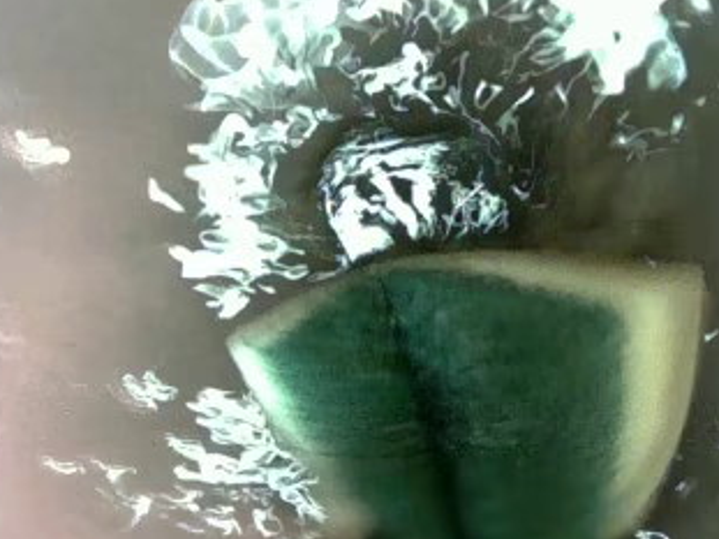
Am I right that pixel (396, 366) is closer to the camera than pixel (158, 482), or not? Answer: yes
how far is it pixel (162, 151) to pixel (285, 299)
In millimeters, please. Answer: 26 mm
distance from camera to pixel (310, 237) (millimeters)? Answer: 103 mm
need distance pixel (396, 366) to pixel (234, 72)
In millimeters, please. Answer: 44 mm
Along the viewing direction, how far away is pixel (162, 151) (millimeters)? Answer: 105 mm
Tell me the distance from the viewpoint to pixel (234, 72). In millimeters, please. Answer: 101 mm
